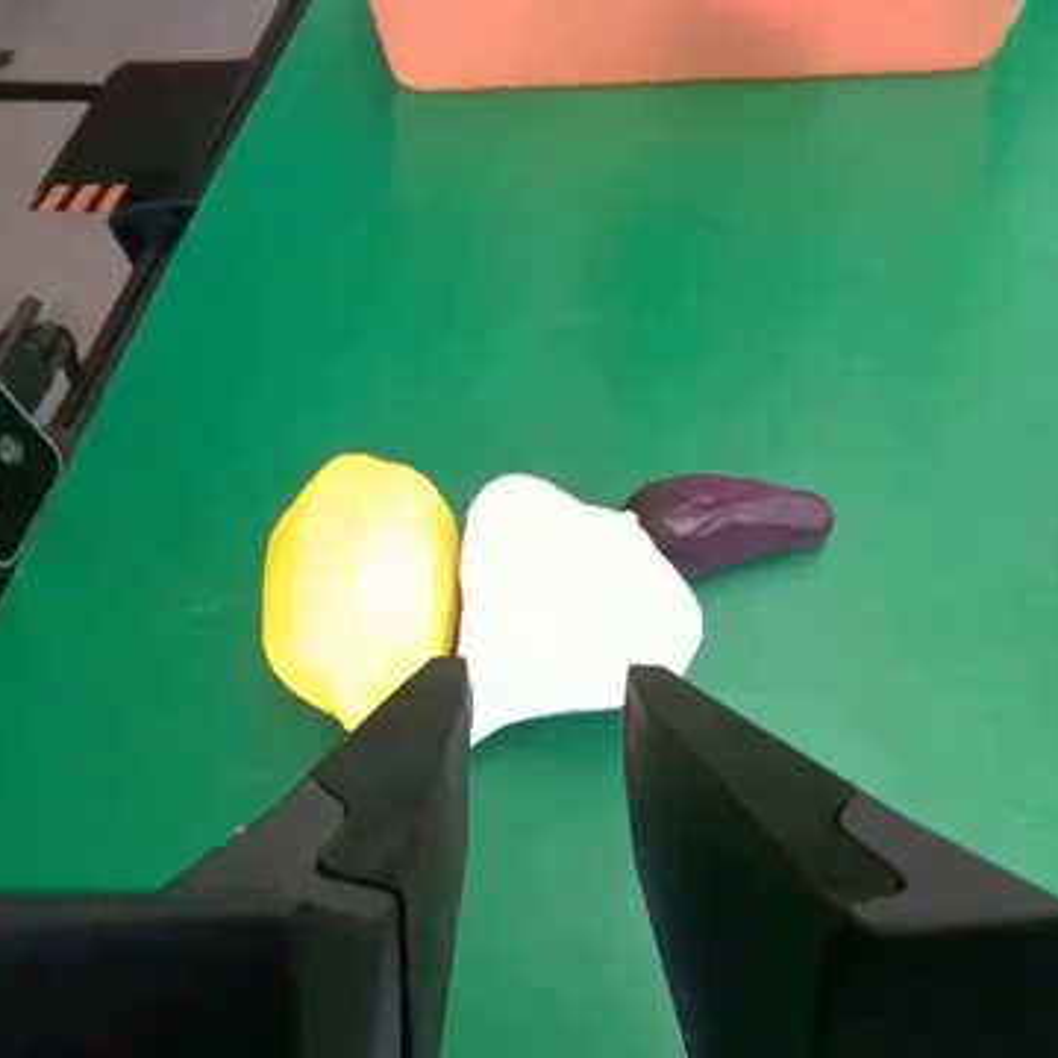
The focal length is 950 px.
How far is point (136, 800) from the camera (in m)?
0.238
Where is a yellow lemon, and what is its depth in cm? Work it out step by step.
Pixel: (360, 548)
Endpoints: (263, 590), (456, 590)
Size in the image = 456 - 263 = 193 px
Real size ≈ 4.5 cm
Distance from the camera = focal length * real size / size in the image = 950 * 4.5 / 193 = 22.2 cm
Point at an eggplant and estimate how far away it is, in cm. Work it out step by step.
Pixel: (718, 518)
Endpoints: (721, 478), (745, 563)
Size in the image = sqrt((745 - 721)^2 + (563 - 478)^2) = 88 px
Real size ≈ 2.3 cm
Distance from the camera = focal length * real size / size in the image = 950 * 2.3 / 88 = 24.8 cm
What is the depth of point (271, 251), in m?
0.347
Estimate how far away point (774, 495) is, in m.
0.247
